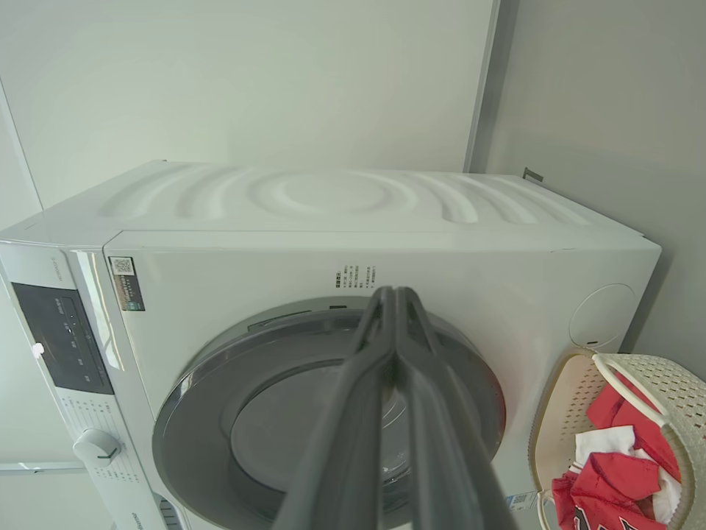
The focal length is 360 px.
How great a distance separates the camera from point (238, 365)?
11.50 inches

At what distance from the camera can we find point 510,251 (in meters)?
0.30

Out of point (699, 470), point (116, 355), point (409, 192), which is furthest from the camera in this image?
point (409, 192)

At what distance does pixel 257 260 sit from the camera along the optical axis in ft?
0.98

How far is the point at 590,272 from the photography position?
1.069 ft

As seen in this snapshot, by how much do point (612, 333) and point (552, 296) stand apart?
0.344 ft

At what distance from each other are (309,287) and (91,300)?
17.4 centimetres

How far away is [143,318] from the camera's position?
311mm

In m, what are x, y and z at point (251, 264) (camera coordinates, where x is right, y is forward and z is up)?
(-0.082, 0.299, 0.000)

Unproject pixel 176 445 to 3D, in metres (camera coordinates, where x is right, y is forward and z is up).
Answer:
(-0.149, 0.312, -0.153)

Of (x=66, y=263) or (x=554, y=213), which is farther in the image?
(x=554, y=213)

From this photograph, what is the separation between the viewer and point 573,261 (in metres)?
0.32

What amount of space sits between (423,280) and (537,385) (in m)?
0.20

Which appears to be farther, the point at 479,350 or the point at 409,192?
the point at 409,192

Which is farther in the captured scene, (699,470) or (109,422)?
(109,422)

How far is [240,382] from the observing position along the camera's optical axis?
0.30 metres

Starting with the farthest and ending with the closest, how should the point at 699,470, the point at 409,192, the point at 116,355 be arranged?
the point at 409,192
the point at 116,355
the point at 699,470

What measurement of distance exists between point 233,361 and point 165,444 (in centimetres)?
9.8

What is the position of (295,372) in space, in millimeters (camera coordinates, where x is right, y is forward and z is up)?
(-49, 309, -90)

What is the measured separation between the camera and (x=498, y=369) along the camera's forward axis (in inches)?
14.41

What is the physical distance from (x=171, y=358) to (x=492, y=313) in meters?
0.29

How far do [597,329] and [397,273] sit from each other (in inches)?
9.26

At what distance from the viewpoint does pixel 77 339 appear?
0.32 metres
